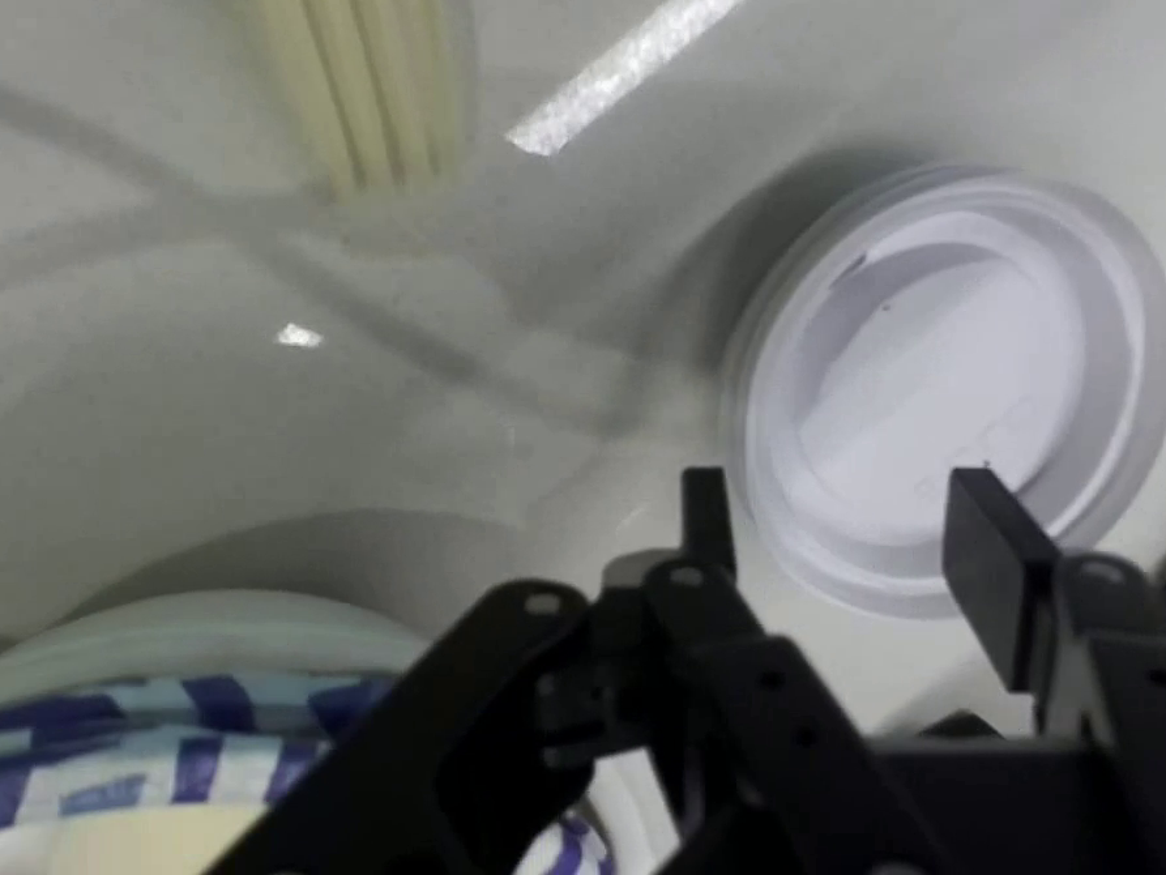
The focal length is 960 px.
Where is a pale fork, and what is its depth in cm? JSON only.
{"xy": [363, 65], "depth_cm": 15.1}
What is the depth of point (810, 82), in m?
0.180
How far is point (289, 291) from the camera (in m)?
0.164
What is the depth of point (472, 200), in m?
0.168
